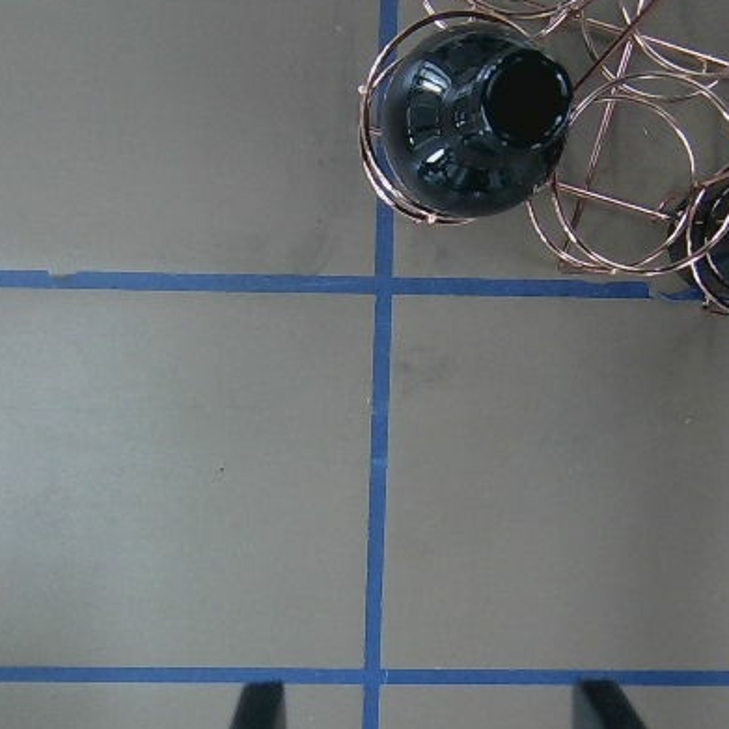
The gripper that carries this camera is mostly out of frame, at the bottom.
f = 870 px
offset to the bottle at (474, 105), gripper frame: 19 mm right, 132 mm up and 97 mm forward
